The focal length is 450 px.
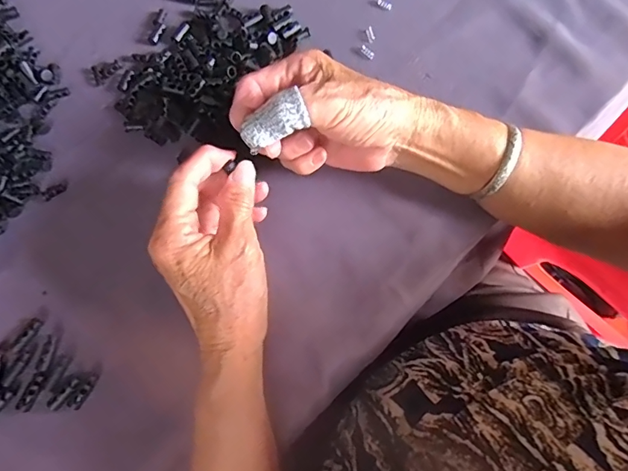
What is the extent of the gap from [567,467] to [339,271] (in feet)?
0.579

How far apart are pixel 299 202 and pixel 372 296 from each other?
8.8 cm

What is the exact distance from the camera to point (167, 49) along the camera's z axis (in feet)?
1.247

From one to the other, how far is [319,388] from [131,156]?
0.229 meters

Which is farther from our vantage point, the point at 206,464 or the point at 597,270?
the point at 597,270

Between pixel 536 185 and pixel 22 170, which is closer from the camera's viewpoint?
pixel 536 185

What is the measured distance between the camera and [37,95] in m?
0.366

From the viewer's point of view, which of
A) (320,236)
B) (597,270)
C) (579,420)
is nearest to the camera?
(579,420)

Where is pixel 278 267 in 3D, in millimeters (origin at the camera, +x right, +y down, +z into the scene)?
(-26, 23, 327)

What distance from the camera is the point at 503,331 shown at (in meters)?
0.346

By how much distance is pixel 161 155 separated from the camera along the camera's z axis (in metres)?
0.356

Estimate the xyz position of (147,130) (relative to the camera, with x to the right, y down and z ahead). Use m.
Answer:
(-0.133, -0.084, 0.360)

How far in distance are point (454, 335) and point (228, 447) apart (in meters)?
0.192

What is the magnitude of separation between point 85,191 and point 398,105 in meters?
0.245

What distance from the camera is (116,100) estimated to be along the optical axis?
1.210 ft

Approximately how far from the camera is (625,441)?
217 millimetres

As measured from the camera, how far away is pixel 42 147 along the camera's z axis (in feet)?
1.175

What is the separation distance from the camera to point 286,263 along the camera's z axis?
1.077 feet

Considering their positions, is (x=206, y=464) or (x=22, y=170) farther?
(x=22, y=170)

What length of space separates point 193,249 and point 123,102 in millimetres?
177

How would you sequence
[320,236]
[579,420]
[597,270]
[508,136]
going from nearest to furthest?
[579,420] < [508,136] < [320,236] < [597,270]

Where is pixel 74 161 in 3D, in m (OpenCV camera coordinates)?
(-0.190, -0.059, 0.357)

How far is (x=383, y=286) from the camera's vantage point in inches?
13.02
